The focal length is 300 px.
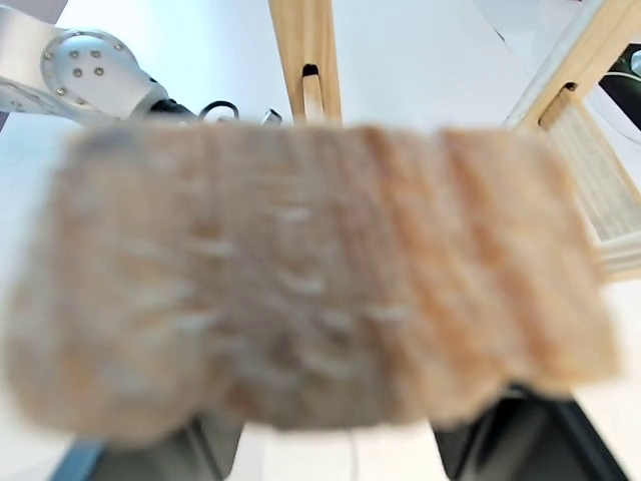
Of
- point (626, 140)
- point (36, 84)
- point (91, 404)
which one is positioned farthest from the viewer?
point (626, 140)

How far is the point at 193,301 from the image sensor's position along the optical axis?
54mm

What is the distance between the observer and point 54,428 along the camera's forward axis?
46 mm

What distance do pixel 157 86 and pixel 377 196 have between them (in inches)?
9.31

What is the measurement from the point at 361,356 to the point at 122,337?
0.131ft

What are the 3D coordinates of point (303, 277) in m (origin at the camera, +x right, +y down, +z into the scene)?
(-0.004, 0.004, 0.055)

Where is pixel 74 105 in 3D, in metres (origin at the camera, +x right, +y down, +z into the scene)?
(-0.172, -0.103, 0.208)

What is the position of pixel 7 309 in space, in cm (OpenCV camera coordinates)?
(-8.1, 1.3, 7.6)

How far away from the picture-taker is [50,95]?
7.96 inches

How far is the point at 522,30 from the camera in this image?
42.3cm

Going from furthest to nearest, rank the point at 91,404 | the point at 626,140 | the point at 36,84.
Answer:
1. the point at 626,140
2. the point at 36,84
3. the point at 91,404

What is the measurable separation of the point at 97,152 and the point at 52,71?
212 millimetres

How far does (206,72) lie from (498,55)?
372 millimetres

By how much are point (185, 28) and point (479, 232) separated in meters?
0.52

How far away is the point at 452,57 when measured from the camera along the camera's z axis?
390 millimetres

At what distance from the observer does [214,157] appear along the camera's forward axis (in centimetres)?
6.1

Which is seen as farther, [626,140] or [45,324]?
[626,140]

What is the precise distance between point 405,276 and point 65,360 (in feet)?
0.20

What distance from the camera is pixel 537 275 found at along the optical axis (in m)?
0.06

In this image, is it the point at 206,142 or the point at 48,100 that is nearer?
the point at 206,142

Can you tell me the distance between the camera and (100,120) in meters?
0.21

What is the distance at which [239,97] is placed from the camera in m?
0.36

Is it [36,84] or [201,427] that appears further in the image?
[36,84]
